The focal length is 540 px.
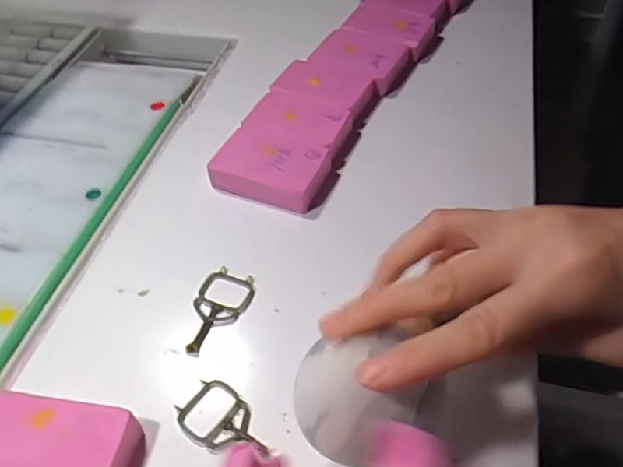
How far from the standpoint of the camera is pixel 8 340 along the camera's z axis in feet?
0.939

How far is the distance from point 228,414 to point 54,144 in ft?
0.799

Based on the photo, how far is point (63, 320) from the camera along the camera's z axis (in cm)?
30.6

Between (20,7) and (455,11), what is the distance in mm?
429

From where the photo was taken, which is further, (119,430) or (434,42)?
(434,42)

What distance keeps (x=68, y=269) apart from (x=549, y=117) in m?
0.741

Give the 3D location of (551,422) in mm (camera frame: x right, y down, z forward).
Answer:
(146, 114, 325)

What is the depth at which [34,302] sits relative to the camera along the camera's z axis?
0.988ft

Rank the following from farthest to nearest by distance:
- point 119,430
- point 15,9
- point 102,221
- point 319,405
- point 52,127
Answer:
1. point 15,9
2. point 52,127
3. point 102,221
4. point 119,430
5. point 319,405

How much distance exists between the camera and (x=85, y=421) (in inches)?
9.56

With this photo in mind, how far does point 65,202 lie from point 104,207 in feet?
0.083

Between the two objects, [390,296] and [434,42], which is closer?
[390,296]

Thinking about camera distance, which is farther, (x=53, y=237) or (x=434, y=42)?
(x=434, y=42)

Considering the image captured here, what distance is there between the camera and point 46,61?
475 mm

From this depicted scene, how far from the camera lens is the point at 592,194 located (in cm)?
87.9

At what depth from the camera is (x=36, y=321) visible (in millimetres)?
298

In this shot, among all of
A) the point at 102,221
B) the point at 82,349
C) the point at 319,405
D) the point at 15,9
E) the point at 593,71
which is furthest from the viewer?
the point at 593,71

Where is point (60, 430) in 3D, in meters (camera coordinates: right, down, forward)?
(-0.111, 0.087, 0.240)

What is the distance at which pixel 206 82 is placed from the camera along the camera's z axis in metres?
0.445

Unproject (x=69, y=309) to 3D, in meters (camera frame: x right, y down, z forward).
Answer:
(-0.138, 0.043, 0.310)

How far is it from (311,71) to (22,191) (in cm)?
22.0

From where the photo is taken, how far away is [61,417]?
0.244m

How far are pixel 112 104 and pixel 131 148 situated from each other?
55 millimetres
